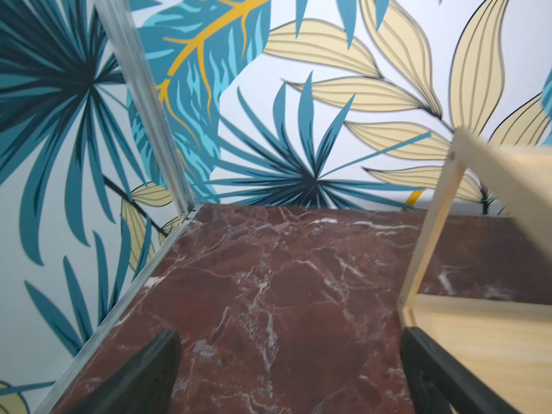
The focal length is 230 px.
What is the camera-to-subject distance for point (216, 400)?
0.255 metres

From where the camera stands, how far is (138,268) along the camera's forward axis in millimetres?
471

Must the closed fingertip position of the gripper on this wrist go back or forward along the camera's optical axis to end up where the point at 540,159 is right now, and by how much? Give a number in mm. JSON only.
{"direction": "forward", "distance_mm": 69}

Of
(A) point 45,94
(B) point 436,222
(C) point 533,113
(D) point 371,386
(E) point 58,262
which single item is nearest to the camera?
(B) point 436,222

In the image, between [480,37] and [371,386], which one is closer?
[371,386]

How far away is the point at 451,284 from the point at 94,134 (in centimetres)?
58.2

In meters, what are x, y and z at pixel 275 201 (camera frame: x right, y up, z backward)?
(0.000, 0.011, -0.542)

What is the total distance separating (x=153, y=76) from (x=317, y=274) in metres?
0.447

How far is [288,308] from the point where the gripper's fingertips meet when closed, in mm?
247

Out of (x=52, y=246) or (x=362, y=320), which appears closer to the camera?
(x=362, y=320)

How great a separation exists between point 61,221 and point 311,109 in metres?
0.412

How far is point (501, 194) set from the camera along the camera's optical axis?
131mm

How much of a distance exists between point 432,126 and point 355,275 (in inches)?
11.23

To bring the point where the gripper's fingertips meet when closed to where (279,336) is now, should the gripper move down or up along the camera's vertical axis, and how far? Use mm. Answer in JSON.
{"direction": "down", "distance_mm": 106}

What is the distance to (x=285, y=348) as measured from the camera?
0.287m

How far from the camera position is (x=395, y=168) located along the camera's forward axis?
1.470 feet

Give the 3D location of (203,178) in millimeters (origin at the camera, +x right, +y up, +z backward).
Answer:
(-166, 61, -547)

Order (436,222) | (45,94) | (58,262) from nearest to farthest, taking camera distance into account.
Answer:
1. (436,222)
2. (45,94)
3. (58,262)

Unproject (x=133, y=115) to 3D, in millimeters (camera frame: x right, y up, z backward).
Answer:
(-264, 160, -448)

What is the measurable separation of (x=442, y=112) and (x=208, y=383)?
51.1 centimetres

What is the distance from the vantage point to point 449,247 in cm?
38.1

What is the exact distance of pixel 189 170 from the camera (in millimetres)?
543

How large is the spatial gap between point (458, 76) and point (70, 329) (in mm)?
687

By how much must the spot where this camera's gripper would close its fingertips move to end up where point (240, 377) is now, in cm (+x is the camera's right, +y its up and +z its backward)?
(-4.5, -13.3, -17.4)

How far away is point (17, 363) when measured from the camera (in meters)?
0.293

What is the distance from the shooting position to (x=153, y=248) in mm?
512

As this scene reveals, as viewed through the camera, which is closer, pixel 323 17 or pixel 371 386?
pixel 371 386
